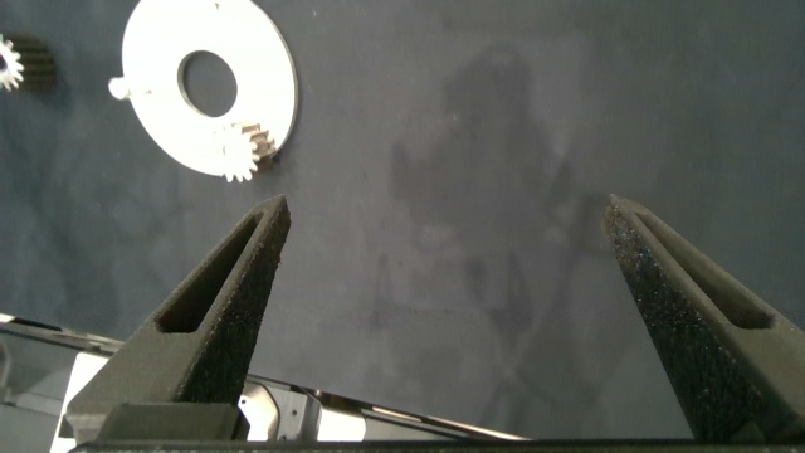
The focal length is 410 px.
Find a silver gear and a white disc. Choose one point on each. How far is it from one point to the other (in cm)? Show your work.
Silver gear: pixel (244, 139), depth ≈ 28.6 cm
White disc: pixel (177, 27), depth ≈ 29.1 cm
Gap across the image ≈ 9.6 cm
Depth gap = 29.1 - 28.6 = 0.5 cm
Distance = √(gap across the image² + depth gap²) = √(9.6² + 0.5²) = 9.6 cm
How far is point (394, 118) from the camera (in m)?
0.30
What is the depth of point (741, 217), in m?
0.28
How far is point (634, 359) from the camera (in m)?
0.34
